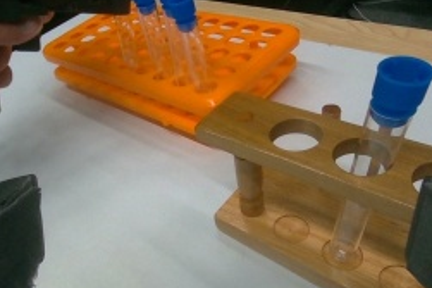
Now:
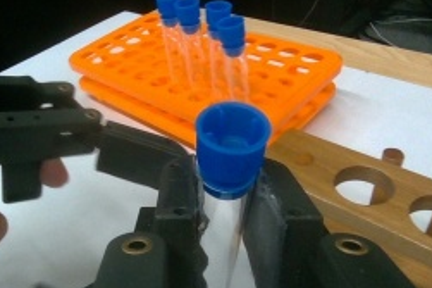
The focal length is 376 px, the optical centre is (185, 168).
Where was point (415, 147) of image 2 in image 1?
hidden
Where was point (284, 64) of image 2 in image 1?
[244, 40]
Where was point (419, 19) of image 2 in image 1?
out of view
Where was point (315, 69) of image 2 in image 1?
[273, 43]
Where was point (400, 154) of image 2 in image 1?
[337, 109]
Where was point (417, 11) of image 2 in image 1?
out of view
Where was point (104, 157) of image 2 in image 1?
moved
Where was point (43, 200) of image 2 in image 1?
hidden
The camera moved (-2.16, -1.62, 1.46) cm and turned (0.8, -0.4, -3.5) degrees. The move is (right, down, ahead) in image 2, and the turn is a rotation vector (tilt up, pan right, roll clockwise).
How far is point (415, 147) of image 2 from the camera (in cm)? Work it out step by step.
Match in image 1: hidden, so can't triangulate
Depth by eye ≈ 27.8 cm
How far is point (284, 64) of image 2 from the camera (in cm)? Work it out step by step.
Match in image 1: (244, 40)
Lens distortion: small
With the camera's turn undone = (244, 40) rotated by (-0.8, 0.4, 3.5) degrees = (254, 50)
Parallax in x = 254 − 284 = -30 px
Pixels from centre = 254 − 185 = 69 px
Depth = (focal length × move right − pixels from centre × move ahead) / parallax = (376 × (-2.16) − 69 × 1.46) / (-30) = (-812.16 − 100.74) / (-30) = -912.9 / (-30) = 30.4 cm
